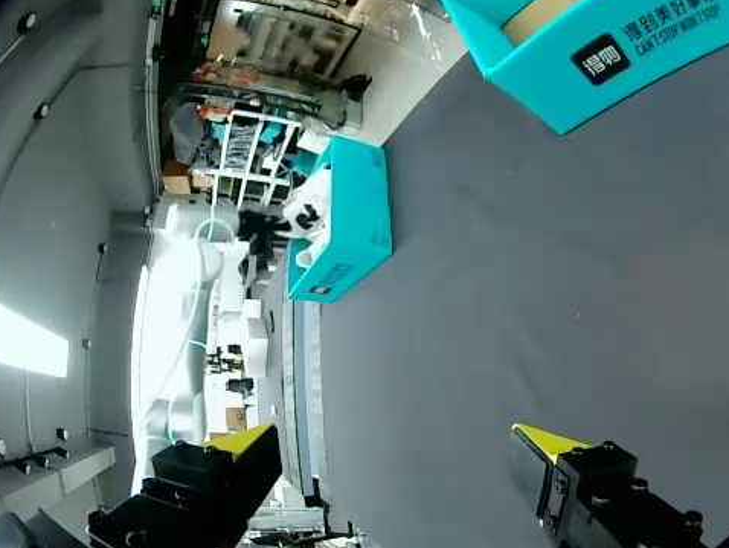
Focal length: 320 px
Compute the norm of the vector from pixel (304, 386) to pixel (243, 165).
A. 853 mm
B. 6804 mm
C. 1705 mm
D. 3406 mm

D

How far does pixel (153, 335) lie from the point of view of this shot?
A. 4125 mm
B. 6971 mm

A

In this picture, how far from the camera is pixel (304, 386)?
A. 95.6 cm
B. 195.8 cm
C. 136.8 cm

C

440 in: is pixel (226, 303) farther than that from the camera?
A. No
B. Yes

A

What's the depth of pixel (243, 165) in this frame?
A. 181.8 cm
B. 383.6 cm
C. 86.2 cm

B

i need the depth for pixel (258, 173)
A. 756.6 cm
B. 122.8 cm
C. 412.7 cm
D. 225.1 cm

C

